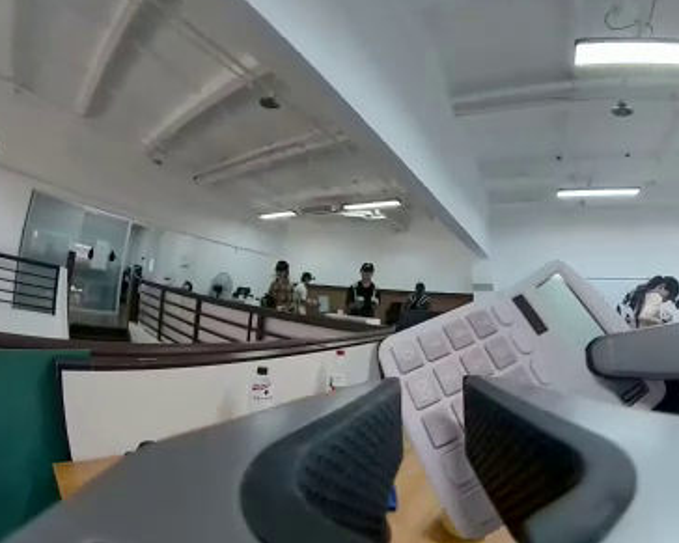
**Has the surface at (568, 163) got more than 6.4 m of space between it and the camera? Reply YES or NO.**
NO

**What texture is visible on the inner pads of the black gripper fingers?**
A ridged, bumpy texture

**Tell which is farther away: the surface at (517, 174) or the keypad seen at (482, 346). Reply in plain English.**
Of the pair the surface at (517, 174) and the keypad seen at (482, 346), the one farther out is the surface at (517, 174).

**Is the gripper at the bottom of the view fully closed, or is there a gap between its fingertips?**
The gripper is partly open, with a gap between its two fingertips.

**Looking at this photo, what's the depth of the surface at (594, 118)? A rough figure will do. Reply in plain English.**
Looking through the camera, the surface at (594, 118) is about 2.0 m away.

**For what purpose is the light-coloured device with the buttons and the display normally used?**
It is normally used for performing arithmetic calculations.

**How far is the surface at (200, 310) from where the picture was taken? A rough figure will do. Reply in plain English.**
In this image, the depth of the surface at (200, 310) is roughly 3.6 m.

